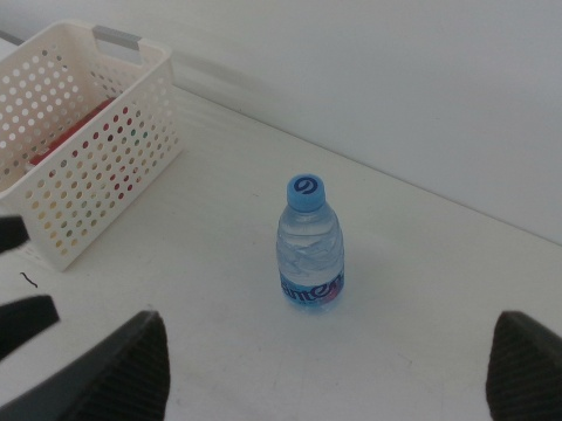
How much is the width of the bottle at 308,233? Give it in mm. Roughly is fine.

~60 mm

For this image, determine the depth of the bottle at 308,233. Give it in mm. Roughly is fine.

~454 mm

